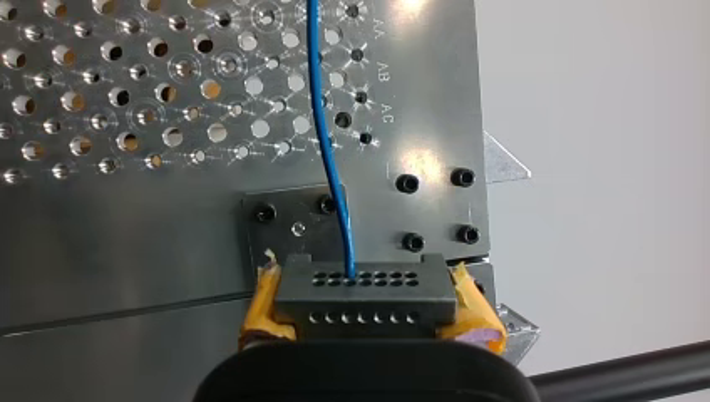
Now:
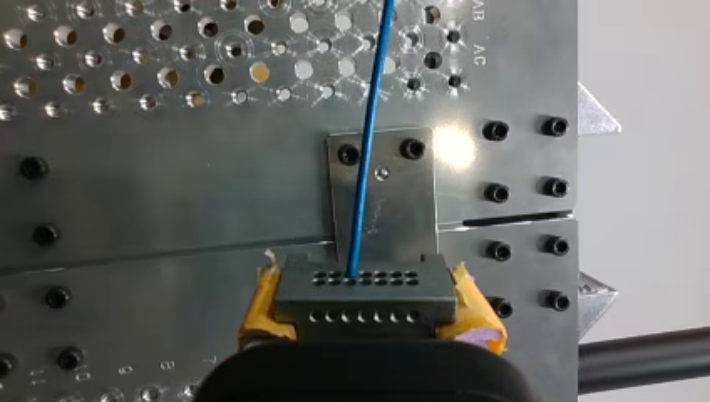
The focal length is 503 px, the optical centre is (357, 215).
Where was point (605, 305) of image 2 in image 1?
[528, 343]
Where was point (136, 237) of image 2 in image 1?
[52, 303]
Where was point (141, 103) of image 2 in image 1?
[54, 171]
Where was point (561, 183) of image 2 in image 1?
[472, 230]
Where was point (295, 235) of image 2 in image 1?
[215, 293]
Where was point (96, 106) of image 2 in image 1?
[8, 177]
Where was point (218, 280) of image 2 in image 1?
[138, 342]
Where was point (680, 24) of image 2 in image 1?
[580, 74]
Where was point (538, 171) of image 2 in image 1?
[450, 220]
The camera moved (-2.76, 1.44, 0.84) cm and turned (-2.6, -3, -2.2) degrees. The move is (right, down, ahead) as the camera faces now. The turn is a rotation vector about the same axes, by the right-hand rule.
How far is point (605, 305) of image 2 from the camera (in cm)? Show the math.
Match in image 1: (528, 343)
Lens distortion: small
Without the rotation = (528, 343) rotated by (2.6, 3, 2.2) degrees = (551, 328)
Parallax in x = 551 - 605 = -54 px
Pixels from centre = 551 - 357 = 194 px
Depth = (focal length · move right - pixels from centre · move ahead) / parallax = (503 · (-2.76) - 194 · 0.84) / (-54) = (-1388.28 - 162.96) / (-54) = -1551.24 / (-54) = 28.7 cm
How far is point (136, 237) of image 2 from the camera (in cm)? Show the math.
Match in image 1: (52, 303)
Lens distortion: small
Without the rotation = (52, 303) rotated by (2.6, 3, 2.2) degrees = (86, 267)
Parallax in x = 86 - 136 = -50 px
Pixels from centre = 86 - 357 = -271 px
Depth = (focal length · move right - pixels from centre · move ahead) / parallax = (503 · (-2.76) - (-271) · 0.84) / (-50) = (-1388.28 - (-227.64)) / (-50) = -1160.64 / (-50) = 23.2 cm
